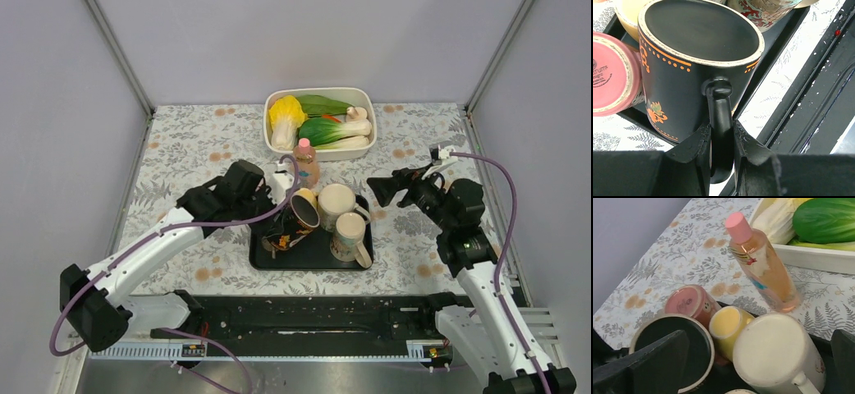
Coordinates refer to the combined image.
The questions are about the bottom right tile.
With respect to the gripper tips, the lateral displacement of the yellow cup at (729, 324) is 1.8 inches left.
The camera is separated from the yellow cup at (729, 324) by 15.0 inches.
